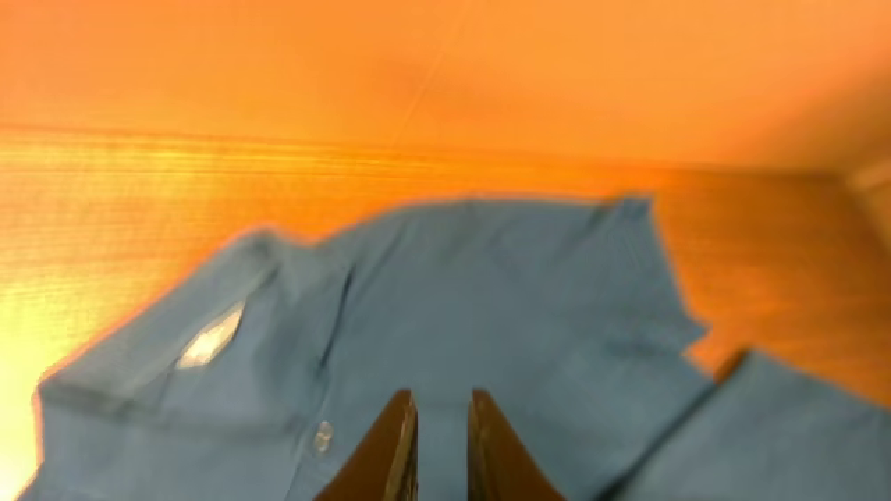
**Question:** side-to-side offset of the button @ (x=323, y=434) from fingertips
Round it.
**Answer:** Estimate: 8 cm left.

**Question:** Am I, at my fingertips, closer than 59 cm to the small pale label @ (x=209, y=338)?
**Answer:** Yes.

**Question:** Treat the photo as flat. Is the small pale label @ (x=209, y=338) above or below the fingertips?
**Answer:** The small pale label @ (x=209, y=338) appears above the fingertips in the photo.

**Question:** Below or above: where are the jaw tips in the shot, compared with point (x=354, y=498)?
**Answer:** In the shot, the jaw tips are above point (x=354, y=498).

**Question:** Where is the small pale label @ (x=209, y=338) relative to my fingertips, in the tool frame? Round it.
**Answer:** The gripper should go 15 cm left, 11 cm down and 17 cm forward.

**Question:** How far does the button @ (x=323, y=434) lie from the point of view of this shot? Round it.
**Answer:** I'd say 29 cm.

